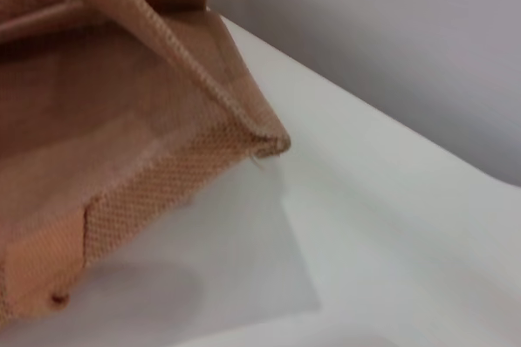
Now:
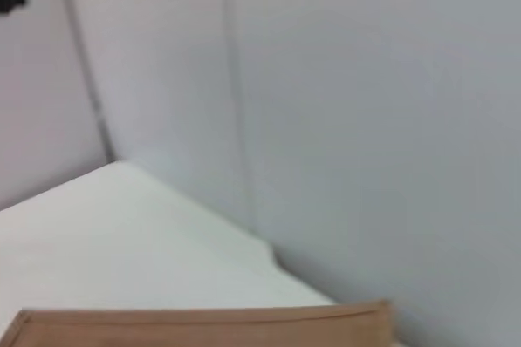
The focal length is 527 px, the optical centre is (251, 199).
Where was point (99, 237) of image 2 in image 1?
out of view
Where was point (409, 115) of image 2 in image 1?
out of view
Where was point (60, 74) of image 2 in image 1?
out of view
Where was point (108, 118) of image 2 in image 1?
out of view
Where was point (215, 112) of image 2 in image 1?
out of view
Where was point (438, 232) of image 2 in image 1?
out of view
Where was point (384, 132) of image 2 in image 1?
out of view
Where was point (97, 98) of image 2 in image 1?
out of view
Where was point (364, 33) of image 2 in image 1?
out of view
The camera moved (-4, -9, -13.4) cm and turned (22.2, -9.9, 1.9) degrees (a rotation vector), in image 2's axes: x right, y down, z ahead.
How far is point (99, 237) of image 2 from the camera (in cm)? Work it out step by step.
In image 1: out of view, so can't triangulate
Depth ≈ 72.1 cm
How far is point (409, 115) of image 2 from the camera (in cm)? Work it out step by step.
In image 1: out of view, so can't triangulate
Depth ≈ 40.7 cm
